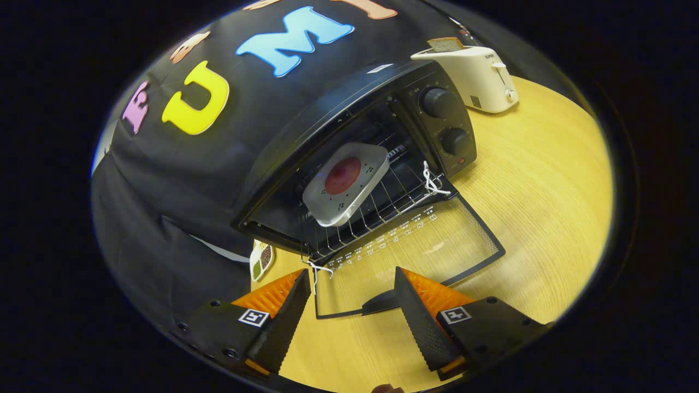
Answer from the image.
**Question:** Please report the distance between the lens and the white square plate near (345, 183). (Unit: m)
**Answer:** About 0.275 meters from the camera.

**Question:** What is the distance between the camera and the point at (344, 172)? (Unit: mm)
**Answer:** It's 293 millimeters away.

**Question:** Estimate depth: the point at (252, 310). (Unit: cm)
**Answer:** It's roughly 6.2 centimeters from the lens.

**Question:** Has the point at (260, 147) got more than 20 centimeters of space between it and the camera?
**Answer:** yes

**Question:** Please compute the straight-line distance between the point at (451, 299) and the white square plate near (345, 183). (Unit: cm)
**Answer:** My estimate is 23.3 centimeters.

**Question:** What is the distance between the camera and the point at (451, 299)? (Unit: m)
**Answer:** About 0.079 meters.

